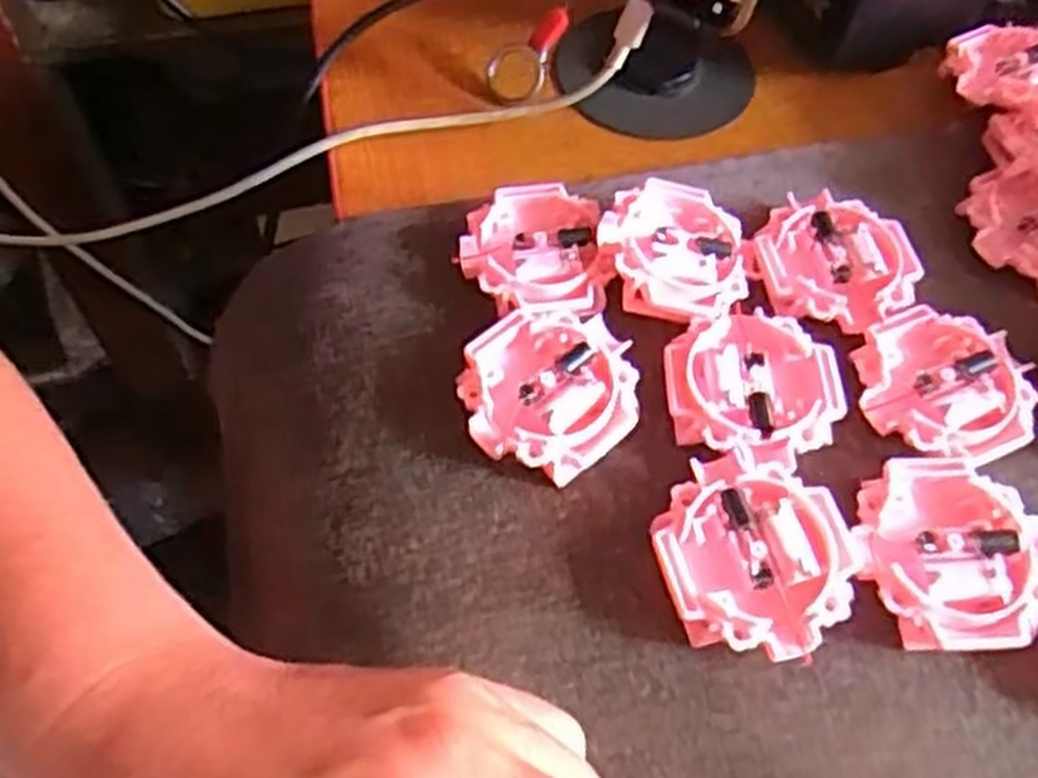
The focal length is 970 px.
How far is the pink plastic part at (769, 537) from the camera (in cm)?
27.1
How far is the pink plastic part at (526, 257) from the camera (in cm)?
33.1
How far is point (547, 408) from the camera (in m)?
0.292
